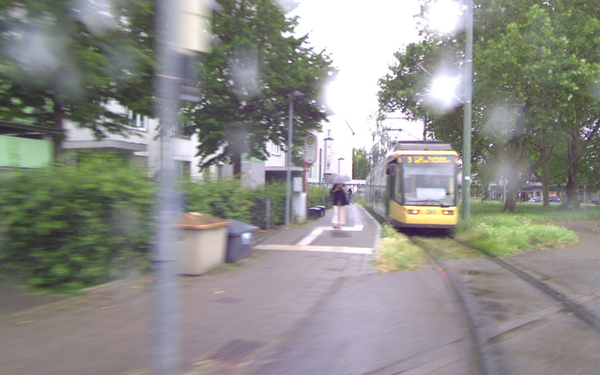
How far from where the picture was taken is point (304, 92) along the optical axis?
54.9 ft

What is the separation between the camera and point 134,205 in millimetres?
7187

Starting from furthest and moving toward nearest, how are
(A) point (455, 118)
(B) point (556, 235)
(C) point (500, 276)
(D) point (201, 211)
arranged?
(A) point (455, 118) → (B) point (556, 235) → (D) point (201, 211) → (C) point (500, 276)

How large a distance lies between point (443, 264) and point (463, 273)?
1.28 metres

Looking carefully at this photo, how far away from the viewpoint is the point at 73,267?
643 cm

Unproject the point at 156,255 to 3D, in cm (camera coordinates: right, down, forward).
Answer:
(-229, 105, 759)

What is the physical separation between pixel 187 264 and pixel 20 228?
2.40m

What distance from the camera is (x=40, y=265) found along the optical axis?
6.29m

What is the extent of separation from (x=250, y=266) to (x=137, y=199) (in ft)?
7.66

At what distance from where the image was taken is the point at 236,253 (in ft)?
29.6

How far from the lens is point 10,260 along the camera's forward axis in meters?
6.60

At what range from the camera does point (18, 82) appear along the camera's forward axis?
886cm

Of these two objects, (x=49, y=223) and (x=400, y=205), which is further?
(x=400, y=205)

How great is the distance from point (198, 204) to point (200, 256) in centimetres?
233

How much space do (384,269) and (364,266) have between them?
37 centimetres

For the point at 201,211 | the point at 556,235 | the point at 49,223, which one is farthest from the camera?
the point at 556,235

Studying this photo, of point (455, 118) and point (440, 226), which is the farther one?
point (455, 118)

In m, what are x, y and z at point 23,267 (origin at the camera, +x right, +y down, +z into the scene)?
(-3.84, 1.07, 6.57)

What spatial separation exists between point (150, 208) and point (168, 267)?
3.13ft

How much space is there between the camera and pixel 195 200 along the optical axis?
905cm

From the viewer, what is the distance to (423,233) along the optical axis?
58.1 feet

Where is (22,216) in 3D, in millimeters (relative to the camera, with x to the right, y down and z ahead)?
(-3774, 380, 6435)

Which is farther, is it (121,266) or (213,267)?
(213,267)
